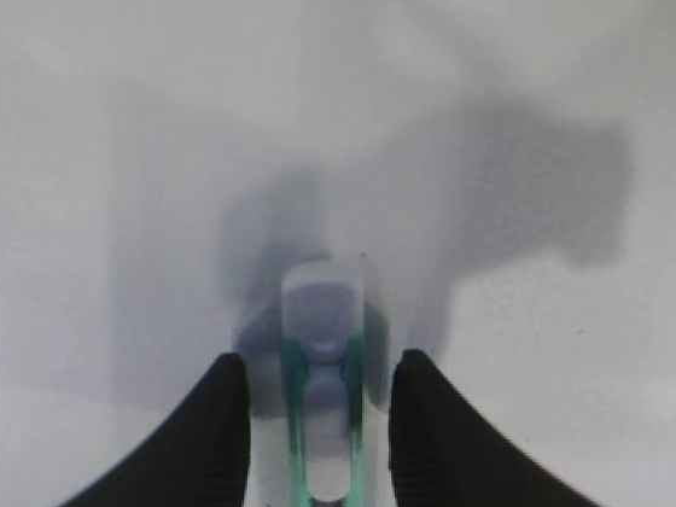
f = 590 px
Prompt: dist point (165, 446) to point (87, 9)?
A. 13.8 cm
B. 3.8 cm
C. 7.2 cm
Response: C

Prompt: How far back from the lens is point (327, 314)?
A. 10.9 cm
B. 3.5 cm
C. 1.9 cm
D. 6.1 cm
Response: A

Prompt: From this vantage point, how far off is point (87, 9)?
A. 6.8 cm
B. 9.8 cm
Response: B

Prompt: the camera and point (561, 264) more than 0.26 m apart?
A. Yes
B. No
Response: B

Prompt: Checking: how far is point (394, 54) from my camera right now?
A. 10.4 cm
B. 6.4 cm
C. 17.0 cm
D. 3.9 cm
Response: A

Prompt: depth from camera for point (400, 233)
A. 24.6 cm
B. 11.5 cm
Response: B

